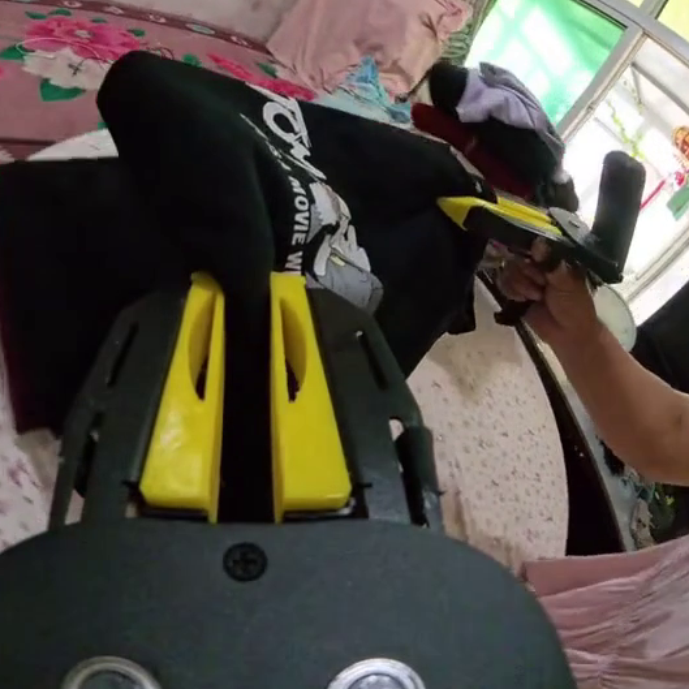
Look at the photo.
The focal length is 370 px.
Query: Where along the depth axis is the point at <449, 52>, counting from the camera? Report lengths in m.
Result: 1.347 m
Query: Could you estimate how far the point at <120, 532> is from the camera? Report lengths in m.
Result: 0.048 m
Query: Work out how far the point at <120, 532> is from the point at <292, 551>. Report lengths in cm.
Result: 2.8 cm
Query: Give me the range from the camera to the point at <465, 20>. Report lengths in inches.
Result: 48.5 in
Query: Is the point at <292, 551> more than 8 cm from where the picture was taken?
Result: no
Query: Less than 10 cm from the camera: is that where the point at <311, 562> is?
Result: yes
